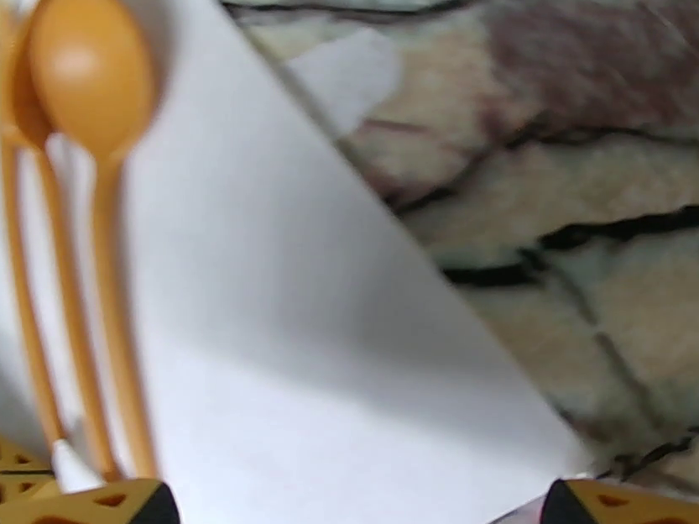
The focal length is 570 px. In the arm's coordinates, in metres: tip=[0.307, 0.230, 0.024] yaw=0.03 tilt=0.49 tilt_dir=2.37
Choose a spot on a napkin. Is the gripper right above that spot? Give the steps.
Napkin: at (341, 422)
Going straight down, the gripper lands at: (417, 410)
Offset right in the picture ~ -0.017 m
Offset up in the picture ~ -0.006 m
Picture right, in the arm's axes = (cos(yaw), sin(yaw)) = (cos(0.03), sin(0.03)) = (1.000, 0.030)
Picture up, in the arm's axes = (-sin(yaw), cos(yaw)) = (-0.030, 1.000)
Move = offset right * picture right + offset up * picture up = -0.017 * (1.000, 0.030) + (-0.006) * (-0.030, 1.000) = (-0.017, -0.007) m
New position = tip + move = (0.307, 0.230) + (-0.017, -0.007) = (0.290, 0.223) m
Length of the move = sqrt((-0.017)**2 + (-0.007)**2) = 0.018 m
Lined up (within 0.02 m)? 0.018 < 0.02, so yes
